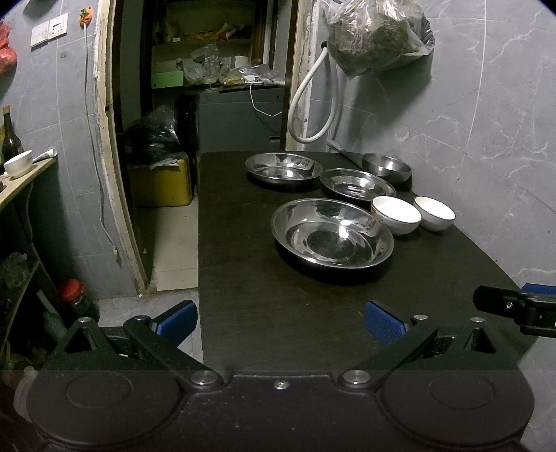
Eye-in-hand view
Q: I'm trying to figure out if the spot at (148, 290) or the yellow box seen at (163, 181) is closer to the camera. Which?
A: The spot at (148, 290).
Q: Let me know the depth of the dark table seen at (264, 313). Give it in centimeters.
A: About 25 centimeters.
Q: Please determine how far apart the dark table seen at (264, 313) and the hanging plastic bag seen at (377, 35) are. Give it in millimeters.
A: About 575 millimeters.
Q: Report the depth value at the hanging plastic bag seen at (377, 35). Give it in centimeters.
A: About 40 centimeters.
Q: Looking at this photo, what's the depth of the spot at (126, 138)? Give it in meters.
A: About 1.48 meters.
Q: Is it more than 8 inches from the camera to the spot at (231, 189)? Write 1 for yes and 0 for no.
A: 1
